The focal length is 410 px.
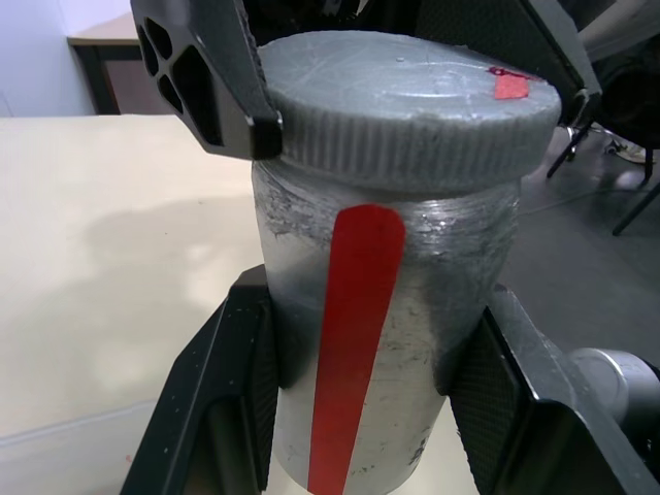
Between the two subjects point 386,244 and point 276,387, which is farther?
point 276,387

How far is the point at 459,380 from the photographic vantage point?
78 millimetres

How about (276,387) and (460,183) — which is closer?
(460,183)

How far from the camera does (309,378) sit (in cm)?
7.3

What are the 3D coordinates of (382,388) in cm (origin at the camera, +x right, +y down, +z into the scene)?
(0.9, 2.4, 7.0)

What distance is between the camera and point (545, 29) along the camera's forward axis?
0.212 feet

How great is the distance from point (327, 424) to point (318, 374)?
14 mm

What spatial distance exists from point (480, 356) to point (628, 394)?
0.347 metres

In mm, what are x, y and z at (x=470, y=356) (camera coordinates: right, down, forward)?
(25, 19, 73)

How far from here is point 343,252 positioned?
57mm

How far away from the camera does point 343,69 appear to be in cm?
6.1

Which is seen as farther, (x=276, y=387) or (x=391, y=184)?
(x=276, y=387)

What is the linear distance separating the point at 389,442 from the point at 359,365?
26 mm

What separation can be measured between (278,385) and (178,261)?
283 millimetres

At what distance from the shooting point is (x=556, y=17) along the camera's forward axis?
0.066 m

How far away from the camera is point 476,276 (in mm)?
61

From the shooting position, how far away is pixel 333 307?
0.061 metres

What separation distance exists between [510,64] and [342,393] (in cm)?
6.4

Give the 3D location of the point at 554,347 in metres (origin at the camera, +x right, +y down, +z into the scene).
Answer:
(0.036, 0.016, 0.064)

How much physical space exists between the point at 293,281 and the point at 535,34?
56mm

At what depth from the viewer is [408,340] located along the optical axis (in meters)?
0.064
